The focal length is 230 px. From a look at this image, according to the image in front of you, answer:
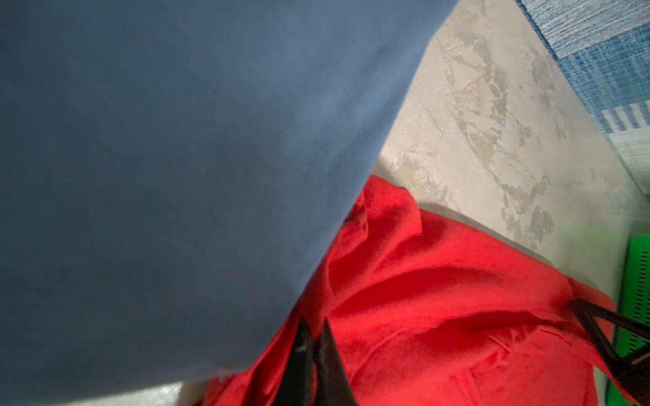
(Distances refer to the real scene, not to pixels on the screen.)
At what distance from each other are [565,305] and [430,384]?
23.4 centimetres

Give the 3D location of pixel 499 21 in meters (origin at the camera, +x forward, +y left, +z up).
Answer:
(0.239, -0.195, 0.173)

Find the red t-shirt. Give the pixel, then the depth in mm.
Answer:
(457,298), 189 mm

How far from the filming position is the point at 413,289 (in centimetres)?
16.8

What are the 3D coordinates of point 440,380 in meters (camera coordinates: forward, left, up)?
(0.179, -0.100, -0.136)

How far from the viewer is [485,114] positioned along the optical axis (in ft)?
0.759

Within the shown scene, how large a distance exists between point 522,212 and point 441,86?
18.1 centimetres

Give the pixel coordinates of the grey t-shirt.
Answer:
[176, 176]

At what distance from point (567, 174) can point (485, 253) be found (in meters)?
0.233

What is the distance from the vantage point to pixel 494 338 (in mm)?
208

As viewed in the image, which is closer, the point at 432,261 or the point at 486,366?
the point at 432,261

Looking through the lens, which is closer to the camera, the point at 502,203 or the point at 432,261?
the point at 432,261

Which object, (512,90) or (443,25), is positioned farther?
(512,90)

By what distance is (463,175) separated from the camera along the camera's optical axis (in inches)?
8.54

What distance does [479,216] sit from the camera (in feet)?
0.752

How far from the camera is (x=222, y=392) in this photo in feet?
0.378

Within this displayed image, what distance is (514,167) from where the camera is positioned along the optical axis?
0.257 metres

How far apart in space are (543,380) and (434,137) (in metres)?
0.295

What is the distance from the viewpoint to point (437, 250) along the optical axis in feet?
0.601

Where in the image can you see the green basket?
(636, 281)
